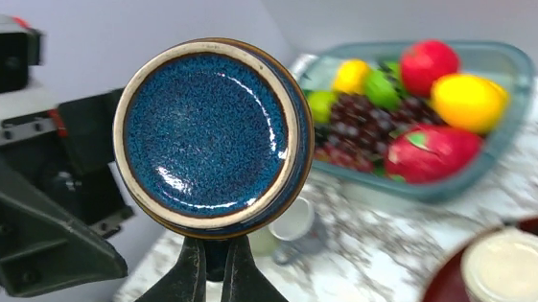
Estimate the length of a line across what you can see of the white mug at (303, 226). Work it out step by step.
Physical size: about 6.8 cm
Edges: (276, 237), (320, 220)
Size in pixels = sqrt((320 - 276)^2 + (237 - 220)^2) = 47 px
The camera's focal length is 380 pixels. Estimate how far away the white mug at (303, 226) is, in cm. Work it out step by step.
Distance from the camera = focal length * physical size / size in pixels = 380 * 6.8 / 47 = 55.0 cm
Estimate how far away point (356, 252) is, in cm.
54.9
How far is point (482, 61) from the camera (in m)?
0.508
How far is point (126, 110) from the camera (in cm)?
11.4
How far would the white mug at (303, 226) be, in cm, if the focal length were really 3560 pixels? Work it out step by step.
Distance from the camera = focal length * physical size / size in pixels = 3560 * 6.8 / 47 = 515.1 cm
